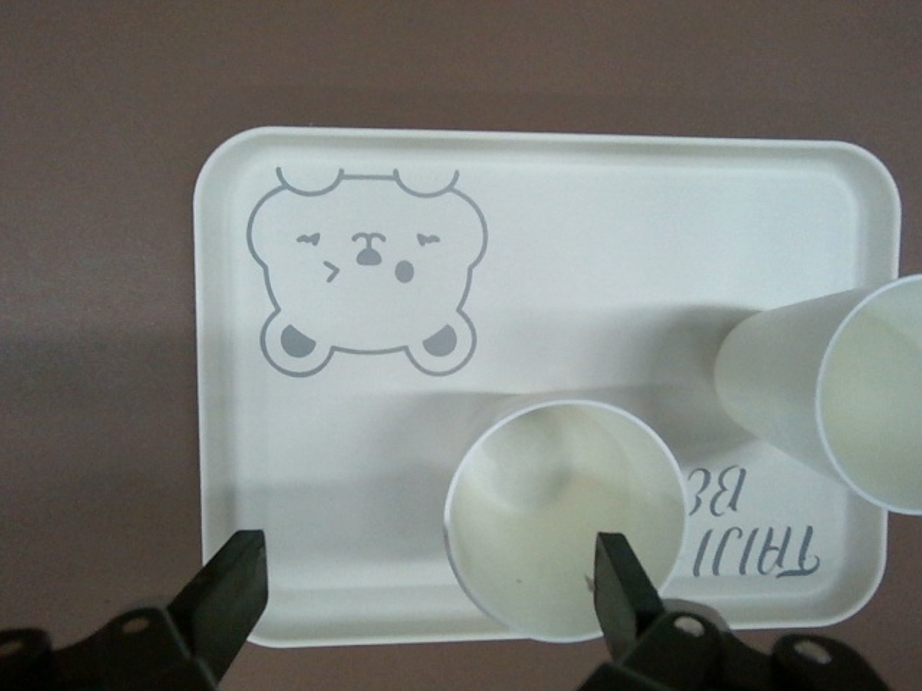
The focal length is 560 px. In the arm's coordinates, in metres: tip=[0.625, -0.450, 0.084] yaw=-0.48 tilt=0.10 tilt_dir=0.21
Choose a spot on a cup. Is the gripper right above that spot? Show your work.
Cup: pixel (565, 471)
Spot straight below the gripper: (428, 485)
Offset right in the picture ≈ 0.062 m
Offset up in the picture ≈ 0.004 m
Picture right, in the arm's axes = (cos(yaw), sin(yaw)) = (cos(-0.48), sin(-0.48)) = (0.887, -0.462)
Picture up, in the arm's axes = (-sin(yaw), cos(yaw)) = (0.462, 0.887)
Move = offset right × picture right + offset up × picture up = 0.062 × (0.887, -0.462) + 0.004 × (0.462, 0.887) = (0.057, -0.025) m
New position = tip + move = (0.625, -0.450) + (0.057, -0.025) = (0.682, -0.475) m
Length of the move = √(0.057² + (-0.025)²) = 0.062 m
Lined up (within 0.02 m)? 0.062 ≥ 0.02, so no
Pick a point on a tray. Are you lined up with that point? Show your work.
Tray: pixel (395, 279)
Spot straight below the gripper: (428, 485)
Offset right in the picture ≈ -0.013 m
Offset up in the picture ≈ 0.091 m
Picture right, in the arm's axes = (cos(yaw), sin(yaw)) = (cos(-0.48), sin(-0.48)) = (0.887, -0.462)
Picture up, in the arm's axes = (-sin(yaw), cos(yaw)) = (0.462, 0.887)
Move = offset right × picture right + offset up × picture up = -0.013 × (0.887, -0.462) + 0.091 × (0.462, 0.887) = (0.031, 0.087) m
New position = tip + move = (0.625, -0.450) + (0.031, 0.087) = (0.656, -0.363) m
Length of the move = √(0.031² + 0.087²) = 0.092 m
Lined up (within 0.02 m)? 0.092 ≥ 0.02, so no
